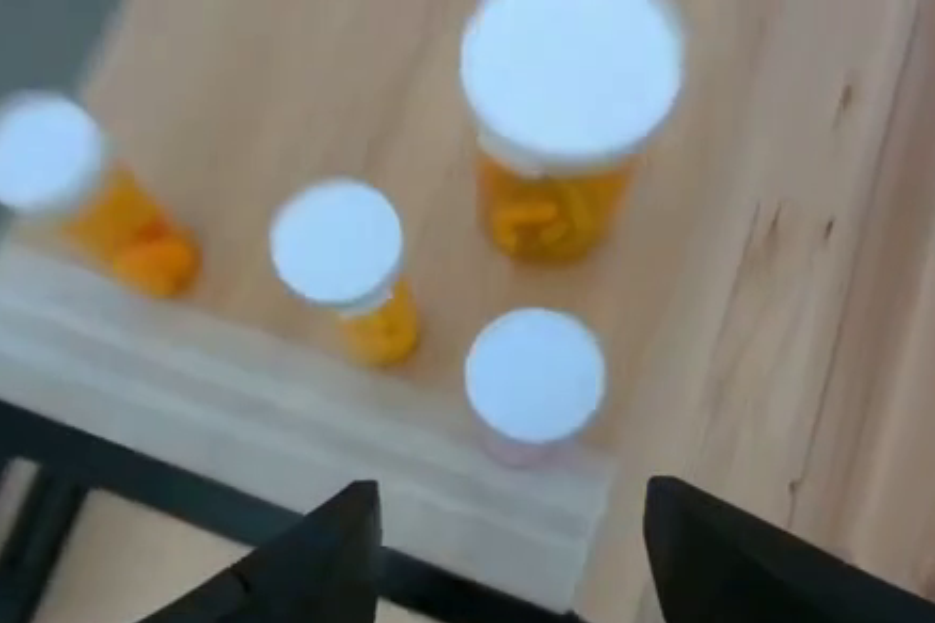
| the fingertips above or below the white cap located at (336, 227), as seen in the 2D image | Below |
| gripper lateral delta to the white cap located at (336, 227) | Left by 34 mm |
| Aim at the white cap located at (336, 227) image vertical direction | Up |
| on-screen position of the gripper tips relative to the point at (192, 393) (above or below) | Below |
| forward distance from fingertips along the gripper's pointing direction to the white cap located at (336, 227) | 49 mm |
